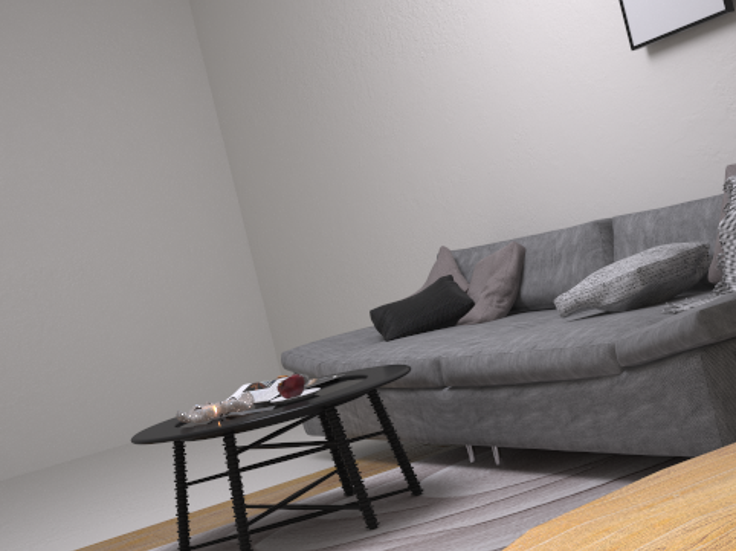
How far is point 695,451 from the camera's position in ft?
11.6

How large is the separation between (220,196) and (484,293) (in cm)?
427

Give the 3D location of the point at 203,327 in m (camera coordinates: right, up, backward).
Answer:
(-1.13, -0.36, -9.37)

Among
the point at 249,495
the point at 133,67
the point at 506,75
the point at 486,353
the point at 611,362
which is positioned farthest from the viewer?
the point at 133,67

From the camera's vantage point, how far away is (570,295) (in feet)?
14.6

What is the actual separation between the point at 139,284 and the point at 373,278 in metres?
2.09

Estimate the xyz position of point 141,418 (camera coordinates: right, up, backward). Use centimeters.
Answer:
(-152, -96, -915)

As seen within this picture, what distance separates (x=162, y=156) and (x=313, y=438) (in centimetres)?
318

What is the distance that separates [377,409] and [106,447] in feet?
16.1

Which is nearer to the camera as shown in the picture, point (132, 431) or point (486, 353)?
point (486, 353)

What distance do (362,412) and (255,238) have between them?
162 inches

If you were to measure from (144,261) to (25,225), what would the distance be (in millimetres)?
825

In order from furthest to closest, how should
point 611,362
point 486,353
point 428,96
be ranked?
point 428,96
point 486,353
point 611,362

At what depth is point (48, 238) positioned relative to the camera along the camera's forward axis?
899 cm

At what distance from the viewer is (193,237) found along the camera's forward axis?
9396mm

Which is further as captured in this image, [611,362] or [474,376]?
[474,376]

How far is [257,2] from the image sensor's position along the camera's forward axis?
8.44 meters

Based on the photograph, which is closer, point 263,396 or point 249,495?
point 263,396

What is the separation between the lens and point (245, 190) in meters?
9.38

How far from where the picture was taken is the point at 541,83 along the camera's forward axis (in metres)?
5.84

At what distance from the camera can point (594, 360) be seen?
3.85 meters

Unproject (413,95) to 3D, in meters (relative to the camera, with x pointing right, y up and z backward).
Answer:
(0.23, 0.92, -6.90)

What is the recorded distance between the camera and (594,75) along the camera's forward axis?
549 centimetres
